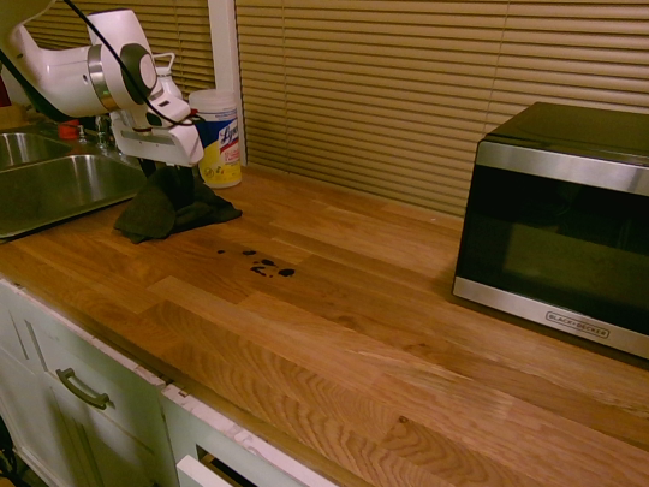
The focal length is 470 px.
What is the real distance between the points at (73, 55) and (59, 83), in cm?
4.5
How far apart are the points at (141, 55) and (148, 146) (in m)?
0.199
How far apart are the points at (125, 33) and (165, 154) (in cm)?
20.7
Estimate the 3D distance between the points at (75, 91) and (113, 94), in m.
0.054
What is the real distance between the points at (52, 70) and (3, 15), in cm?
16.0
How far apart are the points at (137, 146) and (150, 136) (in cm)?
5.1
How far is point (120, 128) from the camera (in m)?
0.885
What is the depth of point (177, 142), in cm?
81.4
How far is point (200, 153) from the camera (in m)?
0.847
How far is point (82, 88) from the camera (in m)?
0.686
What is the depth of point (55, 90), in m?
0.684
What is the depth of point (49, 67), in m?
0.677
